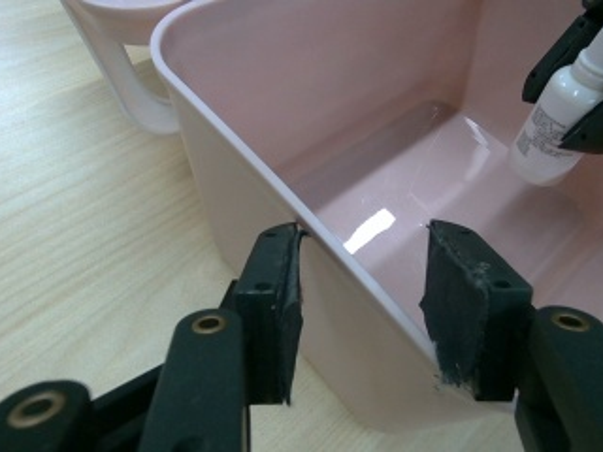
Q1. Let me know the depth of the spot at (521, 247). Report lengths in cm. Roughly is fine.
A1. 25 cm

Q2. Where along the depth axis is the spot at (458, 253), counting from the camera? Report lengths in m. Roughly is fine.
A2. 0.08 m

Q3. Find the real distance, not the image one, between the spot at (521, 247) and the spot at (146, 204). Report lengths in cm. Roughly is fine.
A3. 23 cm

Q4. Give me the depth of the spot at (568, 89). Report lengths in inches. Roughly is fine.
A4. 6 in

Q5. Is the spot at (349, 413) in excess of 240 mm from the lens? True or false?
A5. false

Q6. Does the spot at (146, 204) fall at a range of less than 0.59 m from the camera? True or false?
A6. true

